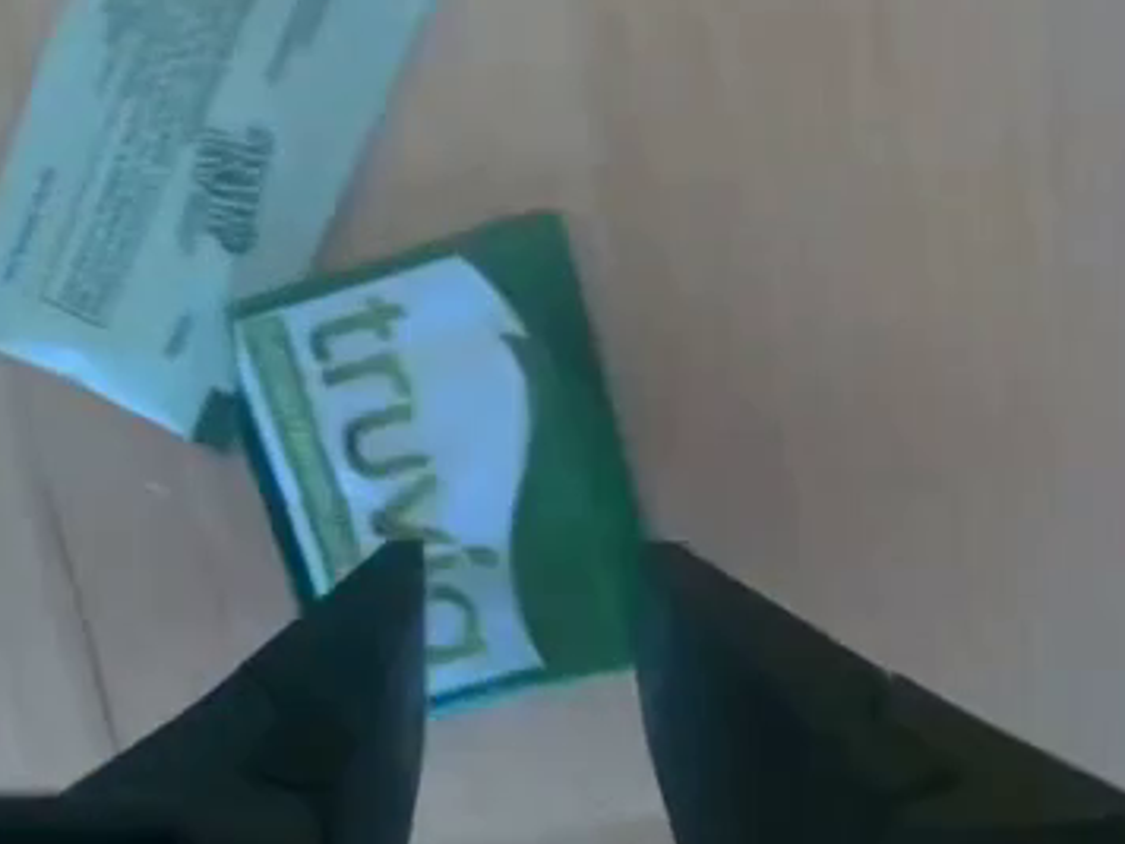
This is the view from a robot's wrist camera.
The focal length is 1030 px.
**Before I do anything, I need to know how wide the green Truvia sachet is. Use cm. Round it. Number only.**
4

**Give me the range from the camera to the green Truvia sachet. Use cm. Round it. Number only.**
12

